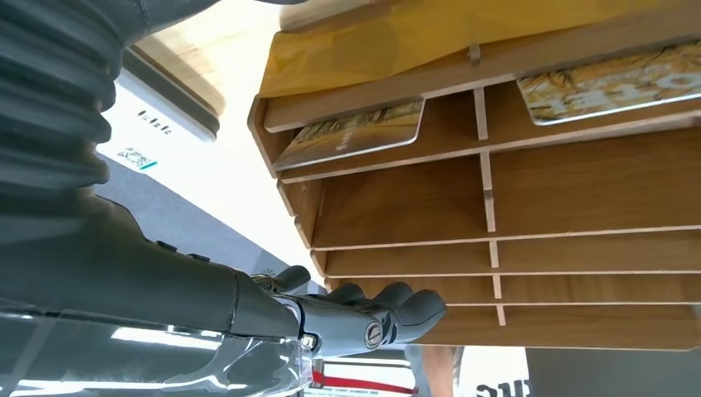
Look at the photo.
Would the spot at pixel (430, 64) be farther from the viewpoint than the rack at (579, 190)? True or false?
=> false
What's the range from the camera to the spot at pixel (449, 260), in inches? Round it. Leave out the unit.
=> 8
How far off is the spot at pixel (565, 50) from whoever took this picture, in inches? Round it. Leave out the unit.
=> 5
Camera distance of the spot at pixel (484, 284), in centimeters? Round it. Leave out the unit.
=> 21
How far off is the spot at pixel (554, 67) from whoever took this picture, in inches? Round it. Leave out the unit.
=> 5
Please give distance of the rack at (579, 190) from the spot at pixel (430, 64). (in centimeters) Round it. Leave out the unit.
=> 10
